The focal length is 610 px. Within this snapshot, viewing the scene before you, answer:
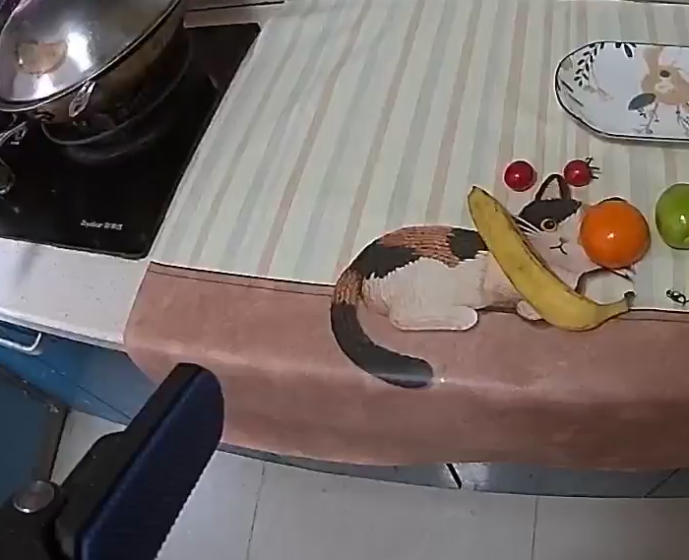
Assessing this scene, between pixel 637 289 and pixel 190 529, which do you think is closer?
pixel 637 289

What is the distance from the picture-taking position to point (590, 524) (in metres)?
1.068

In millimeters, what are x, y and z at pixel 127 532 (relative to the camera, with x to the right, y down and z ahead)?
(-36, 40, 86)

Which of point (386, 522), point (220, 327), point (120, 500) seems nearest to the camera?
point (120, 500)

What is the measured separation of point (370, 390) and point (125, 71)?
0.433 metres

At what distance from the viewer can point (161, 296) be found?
0.613 m

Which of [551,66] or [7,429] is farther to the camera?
[7,429]

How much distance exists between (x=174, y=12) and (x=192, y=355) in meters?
0.387

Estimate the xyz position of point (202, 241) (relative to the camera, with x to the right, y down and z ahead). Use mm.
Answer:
(-153, -38, 637)

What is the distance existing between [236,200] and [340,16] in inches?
12.81

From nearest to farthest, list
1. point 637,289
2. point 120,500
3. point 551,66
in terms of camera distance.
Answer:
point 120,500
point 637,289
point 551,66

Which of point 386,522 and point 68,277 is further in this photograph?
point 386,522

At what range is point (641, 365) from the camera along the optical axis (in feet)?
1.506

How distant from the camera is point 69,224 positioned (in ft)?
2.296

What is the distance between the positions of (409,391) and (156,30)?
1.546 feet

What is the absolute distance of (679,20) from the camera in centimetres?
64.9

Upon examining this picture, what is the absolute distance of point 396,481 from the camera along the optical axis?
1.186 meters

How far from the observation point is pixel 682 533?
100.0cm

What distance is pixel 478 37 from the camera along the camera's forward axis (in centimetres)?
70.5

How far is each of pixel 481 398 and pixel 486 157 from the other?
255 mm

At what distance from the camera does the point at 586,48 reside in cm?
61.9

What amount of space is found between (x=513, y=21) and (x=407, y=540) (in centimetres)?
97.8

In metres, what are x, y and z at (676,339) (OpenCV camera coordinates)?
(0.279, 0.058, 0.459)
